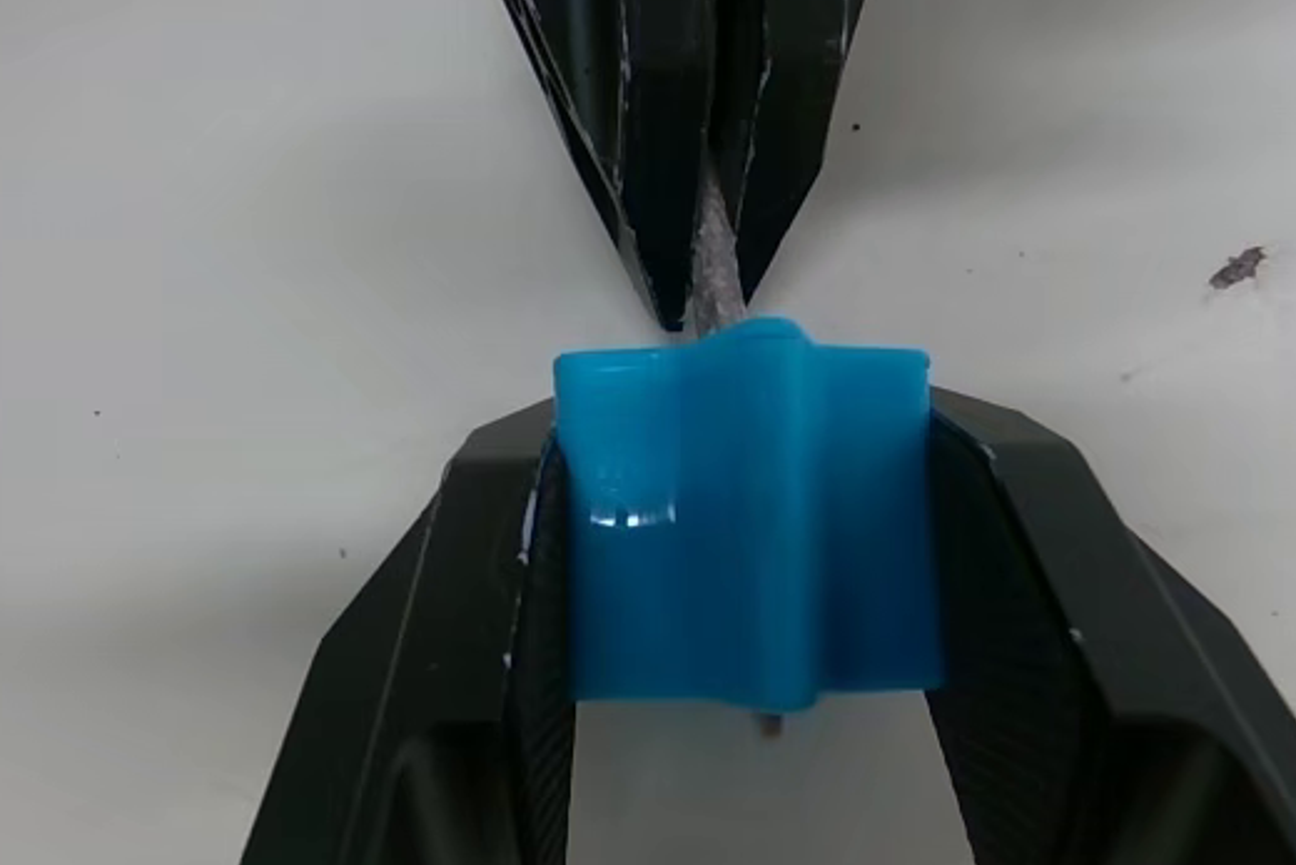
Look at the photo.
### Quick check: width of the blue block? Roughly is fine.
3 cm

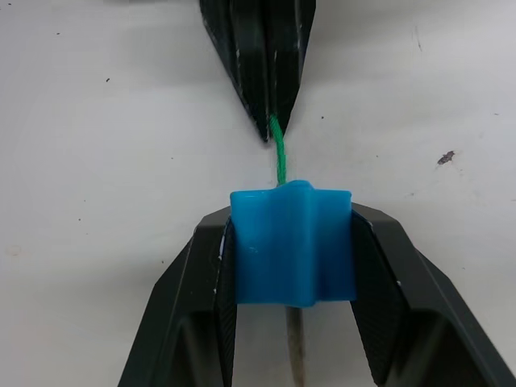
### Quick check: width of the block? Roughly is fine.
3 cm

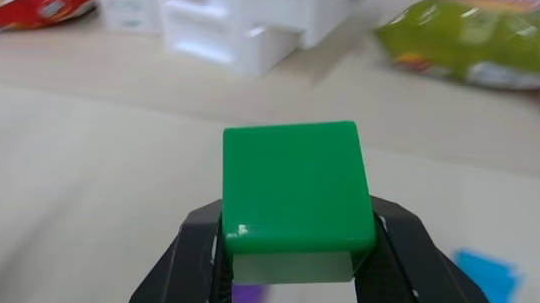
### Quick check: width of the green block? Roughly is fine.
3 cm

